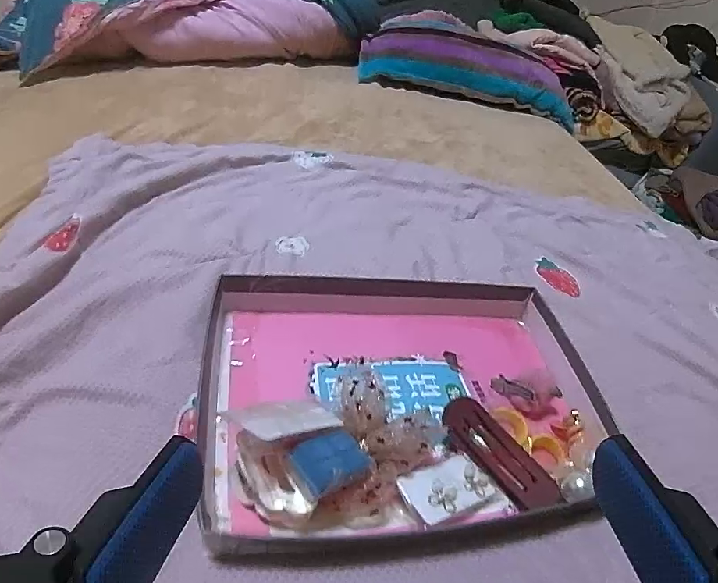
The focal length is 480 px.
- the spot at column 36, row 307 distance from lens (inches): 14
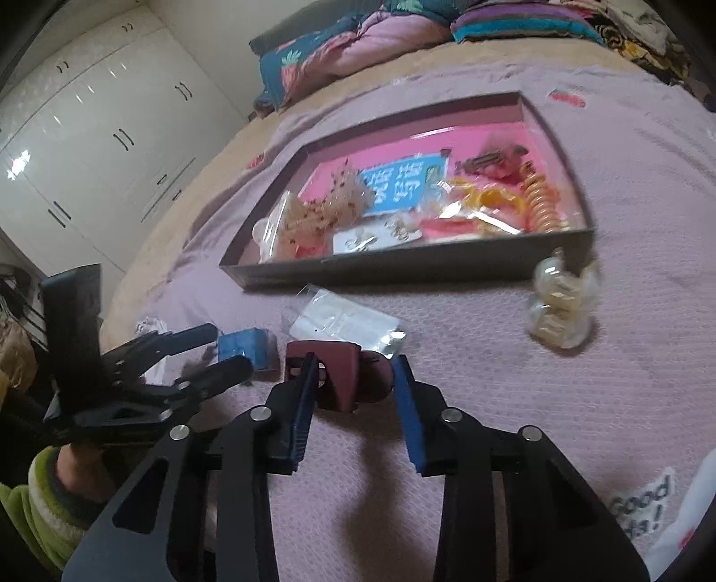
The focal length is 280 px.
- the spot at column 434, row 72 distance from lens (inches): 16
